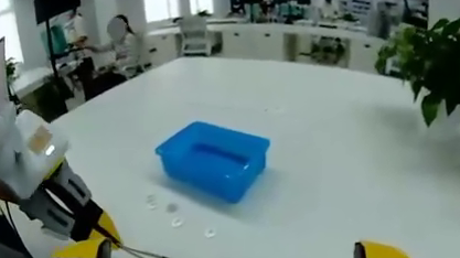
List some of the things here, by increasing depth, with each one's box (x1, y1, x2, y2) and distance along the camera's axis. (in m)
1. blue plastic tray: [156, 121, 270, 203]; 0.427 m
2. white office chair: [179, 15, 212, 56]; 2.878 m

